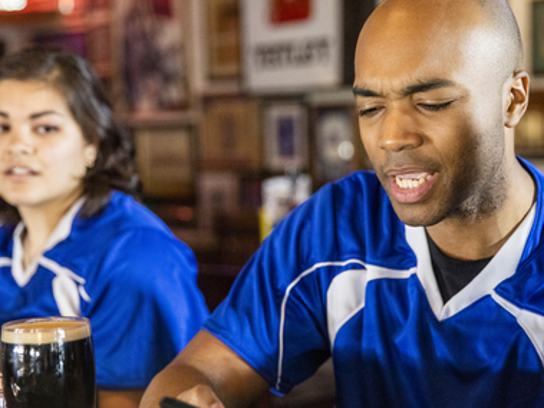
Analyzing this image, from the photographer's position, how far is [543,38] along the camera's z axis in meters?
3.30

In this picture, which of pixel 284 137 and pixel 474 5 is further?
pixel 284 137

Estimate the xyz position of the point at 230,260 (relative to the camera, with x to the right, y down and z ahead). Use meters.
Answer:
(-0.20, 0.27, 4.64)

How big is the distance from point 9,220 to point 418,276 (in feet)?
3.58

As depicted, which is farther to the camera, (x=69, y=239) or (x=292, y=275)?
(x=69, y=239)

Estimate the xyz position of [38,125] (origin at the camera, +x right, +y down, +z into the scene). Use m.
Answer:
(-0.47, -0.16, 1.94)

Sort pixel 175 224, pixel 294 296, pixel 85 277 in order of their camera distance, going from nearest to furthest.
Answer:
pixel 294 296 → pixel 85 277 → pixel 175 224

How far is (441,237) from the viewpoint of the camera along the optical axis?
1454 mm

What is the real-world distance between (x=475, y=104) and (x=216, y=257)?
3.50 meters

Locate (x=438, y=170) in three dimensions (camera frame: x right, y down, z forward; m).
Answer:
(0.23, -0.05, 1.33)

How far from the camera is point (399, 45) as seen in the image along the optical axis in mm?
1310

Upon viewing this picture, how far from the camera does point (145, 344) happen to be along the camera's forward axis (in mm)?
1811

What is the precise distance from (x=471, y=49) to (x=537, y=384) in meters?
0.48

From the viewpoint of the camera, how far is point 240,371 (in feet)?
5.08

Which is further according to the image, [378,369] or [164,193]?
[164,193]

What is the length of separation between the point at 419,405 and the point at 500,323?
0.64ft

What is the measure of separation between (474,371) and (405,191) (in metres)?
0.29

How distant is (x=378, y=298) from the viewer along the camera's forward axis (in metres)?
1.50

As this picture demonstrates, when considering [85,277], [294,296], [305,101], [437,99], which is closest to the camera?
[437,99]

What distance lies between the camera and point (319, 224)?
1594mm

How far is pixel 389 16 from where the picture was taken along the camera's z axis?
52.7 inches

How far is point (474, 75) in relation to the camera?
1.31 m

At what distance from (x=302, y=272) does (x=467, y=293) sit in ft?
0.99
